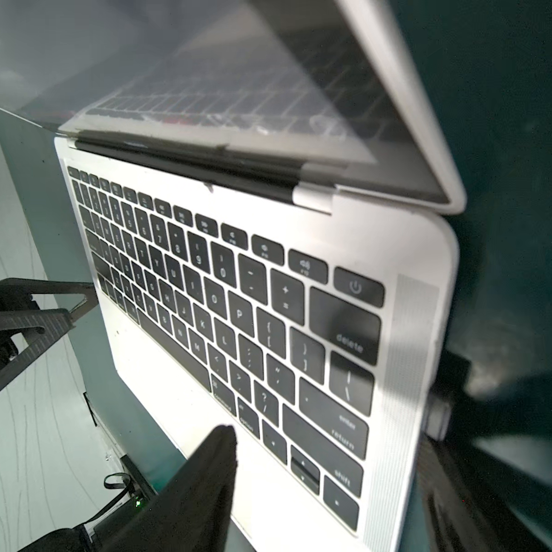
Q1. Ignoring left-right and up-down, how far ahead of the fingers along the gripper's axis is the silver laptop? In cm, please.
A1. 5.0 cm

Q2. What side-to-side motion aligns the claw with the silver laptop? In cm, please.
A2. left: 2.0 cm

